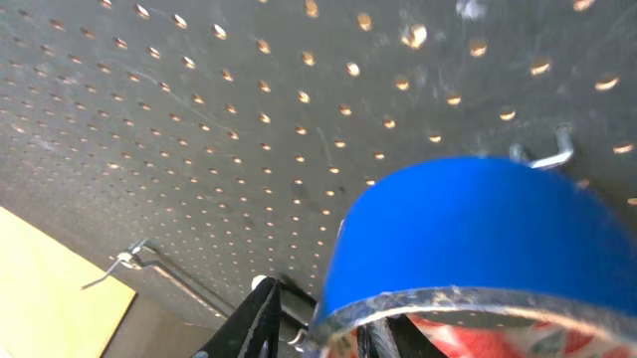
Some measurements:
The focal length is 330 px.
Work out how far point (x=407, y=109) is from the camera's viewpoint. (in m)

0.129 m

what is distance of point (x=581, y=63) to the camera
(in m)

0.098 m

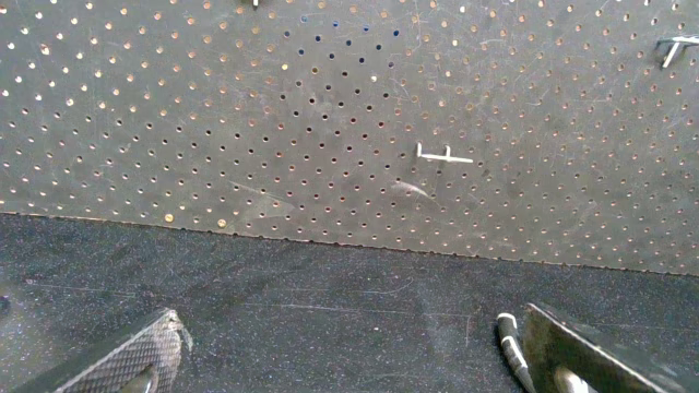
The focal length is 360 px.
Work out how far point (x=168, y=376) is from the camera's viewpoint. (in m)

0.094 m

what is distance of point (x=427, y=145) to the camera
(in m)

0.336 m

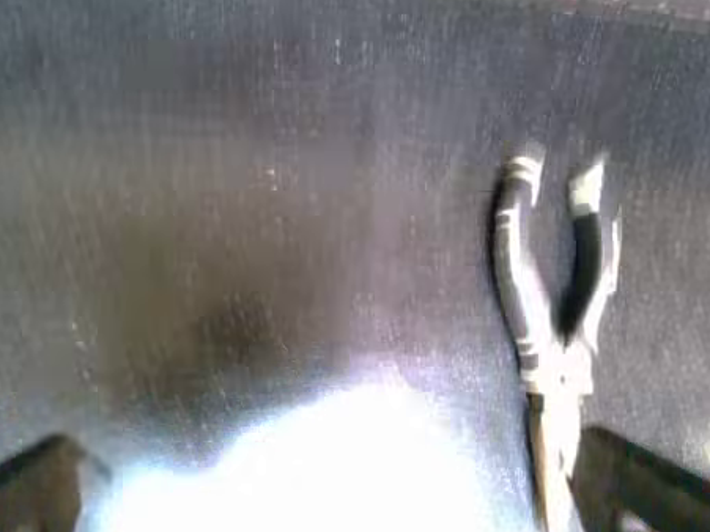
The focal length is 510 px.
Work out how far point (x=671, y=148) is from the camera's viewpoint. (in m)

0.277 m

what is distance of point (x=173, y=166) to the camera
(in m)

0.217 m

